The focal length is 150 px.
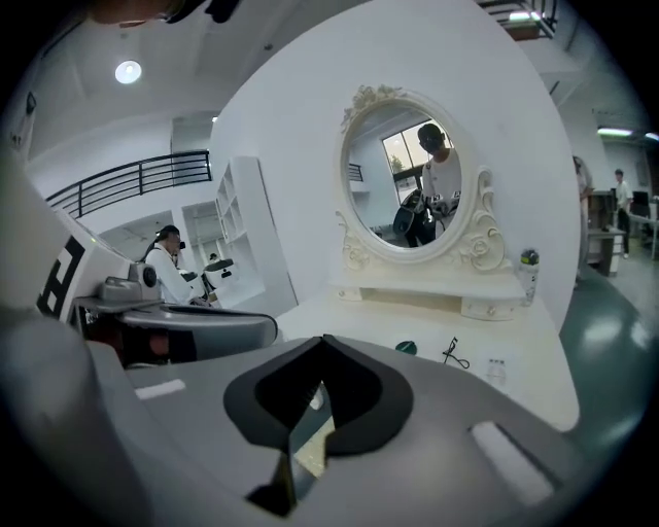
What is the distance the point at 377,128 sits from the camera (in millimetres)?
492

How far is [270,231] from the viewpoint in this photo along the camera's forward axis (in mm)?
1270

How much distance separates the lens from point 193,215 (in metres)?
2.92

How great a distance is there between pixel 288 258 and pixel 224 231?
106.3 cm

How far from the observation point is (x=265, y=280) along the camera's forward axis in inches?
48.70

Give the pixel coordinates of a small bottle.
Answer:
(528, 271)

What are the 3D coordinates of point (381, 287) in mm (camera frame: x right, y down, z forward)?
(205, 100, 558)

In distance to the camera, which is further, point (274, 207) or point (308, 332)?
point (274, 207)

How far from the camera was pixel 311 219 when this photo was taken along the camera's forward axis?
935mm

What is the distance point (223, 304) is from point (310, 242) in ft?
2.92

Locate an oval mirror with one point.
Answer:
(405, 171)

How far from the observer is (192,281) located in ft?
6.29

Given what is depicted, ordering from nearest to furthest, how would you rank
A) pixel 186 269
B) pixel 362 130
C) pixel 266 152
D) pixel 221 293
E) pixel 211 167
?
pixel 362 130 < pixel 266 152 < pixel 221 293 < pixel 186 269 < pixel 211 167

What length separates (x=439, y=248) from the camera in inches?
18.13

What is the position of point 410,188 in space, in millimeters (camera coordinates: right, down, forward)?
(311, -268, 508)

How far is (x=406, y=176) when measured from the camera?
0.50m

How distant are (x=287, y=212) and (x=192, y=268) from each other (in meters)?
2.65

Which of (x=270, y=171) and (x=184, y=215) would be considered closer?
(x=270, y=171)

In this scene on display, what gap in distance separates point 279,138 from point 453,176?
42.68 inches
